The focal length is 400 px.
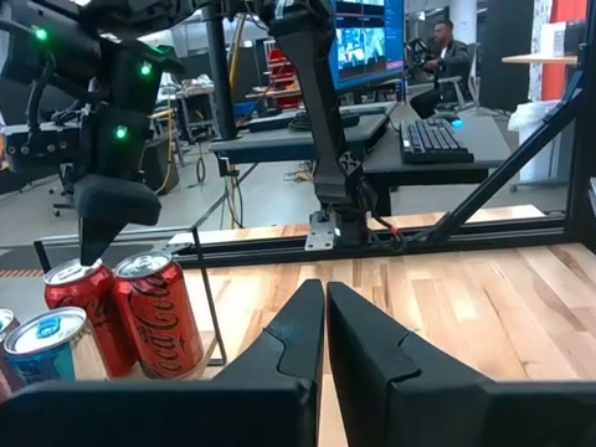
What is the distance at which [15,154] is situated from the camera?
31.0 centimetres

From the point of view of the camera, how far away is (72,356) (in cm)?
26.3

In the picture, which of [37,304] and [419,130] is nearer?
[419,130]

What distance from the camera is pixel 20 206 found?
4611mm

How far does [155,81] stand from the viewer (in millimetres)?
354

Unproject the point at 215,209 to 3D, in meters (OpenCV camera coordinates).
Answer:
(-0.714, -0.123, 3.461)

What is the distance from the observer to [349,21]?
1053 millimetres

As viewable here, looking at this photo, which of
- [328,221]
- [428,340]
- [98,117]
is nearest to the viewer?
[98,117]

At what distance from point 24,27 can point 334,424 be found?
41.4 centimetres

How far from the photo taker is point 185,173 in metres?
5.013

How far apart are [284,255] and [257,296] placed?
11.5 cm

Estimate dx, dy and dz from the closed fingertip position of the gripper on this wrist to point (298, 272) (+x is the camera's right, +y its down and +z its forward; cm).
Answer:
(-0.7, 6.2, 56.5)

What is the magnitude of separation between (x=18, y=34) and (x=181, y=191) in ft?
13.862

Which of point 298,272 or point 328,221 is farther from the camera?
point 328,221

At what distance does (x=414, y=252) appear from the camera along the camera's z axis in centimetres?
68.3

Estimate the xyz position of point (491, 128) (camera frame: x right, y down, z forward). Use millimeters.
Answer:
(564, -278, 1187)

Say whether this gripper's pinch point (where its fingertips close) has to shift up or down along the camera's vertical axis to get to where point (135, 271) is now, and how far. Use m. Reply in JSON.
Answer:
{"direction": "down", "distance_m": 0.024}

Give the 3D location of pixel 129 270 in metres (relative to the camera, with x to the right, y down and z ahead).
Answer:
(-0.159, 0.044, 0.374)

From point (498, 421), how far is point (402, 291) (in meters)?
0.569

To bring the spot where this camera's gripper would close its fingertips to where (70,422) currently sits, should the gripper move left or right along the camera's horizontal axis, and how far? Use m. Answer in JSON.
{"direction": "left", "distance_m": 0.027}

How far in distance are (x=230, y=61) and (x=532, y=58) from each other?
2457 millimetres

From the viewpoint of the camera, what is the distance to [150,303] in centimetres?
36.6

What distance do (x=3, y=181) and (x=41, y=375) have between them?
229.63 inches

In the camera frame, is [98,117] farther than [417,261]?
No

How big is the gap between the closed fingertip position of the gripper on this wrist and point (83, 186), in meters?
0.274

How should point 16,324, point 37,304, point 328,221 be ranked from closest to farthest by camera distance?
point 16,324, point 328,221, point 37,304

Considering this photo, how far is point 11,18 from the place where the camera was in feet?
0.876
